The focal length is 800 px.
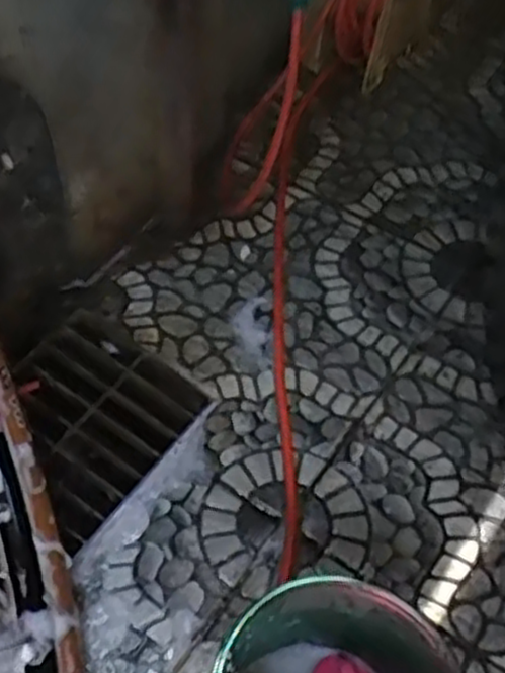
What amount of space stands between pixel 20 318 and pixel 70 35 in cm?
38.1

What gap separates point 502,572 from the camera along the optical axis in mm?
773

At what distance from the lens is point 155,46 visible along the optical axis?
2.679 feet

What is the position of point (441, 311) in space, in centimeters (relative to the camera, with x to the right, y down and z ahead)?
(22.0, -2.9, 95.5)

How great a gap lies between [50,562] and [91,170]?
424 millimetres

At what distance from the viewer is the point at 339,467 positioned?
83.6 cm

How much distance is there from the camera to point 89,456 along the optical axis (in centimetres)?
83.5

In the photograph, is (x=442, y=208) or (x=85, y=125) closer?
(x=85, y=125)

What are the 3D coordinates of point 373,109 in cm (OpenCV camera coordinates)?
(17.3, -32.5, 118.0)

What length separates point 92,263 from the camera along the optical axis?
97.5 cm

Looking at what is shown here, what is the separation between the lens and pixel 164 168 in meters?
0.931

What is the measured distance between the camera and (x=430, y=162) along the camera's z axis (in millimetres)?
1111

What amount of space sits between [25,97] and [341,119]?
0.533 meters

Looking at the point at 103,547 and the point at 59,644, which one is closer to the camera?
the point at 59,644

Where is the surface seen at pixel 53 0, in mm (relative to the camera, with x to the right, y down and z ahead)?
(-177, -297, 707)

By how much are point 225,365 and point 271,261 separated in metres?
0.160

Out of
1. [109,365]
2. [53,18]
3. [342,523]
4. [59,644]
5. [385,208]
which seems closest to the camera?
[59,644]

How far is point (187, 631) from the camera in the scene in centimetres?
72.5

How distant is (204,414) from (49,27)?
41.6 cm

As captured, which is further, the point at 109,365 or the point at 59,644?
the point at 109,365

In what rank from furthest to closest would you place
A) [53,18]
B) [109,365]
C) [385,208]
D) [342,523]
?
[385,208]
[109,365]
[342,523]
[53,18]

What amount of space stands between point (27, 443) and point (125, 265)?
36.9 cm

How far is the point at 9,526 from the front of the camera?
65.6cm
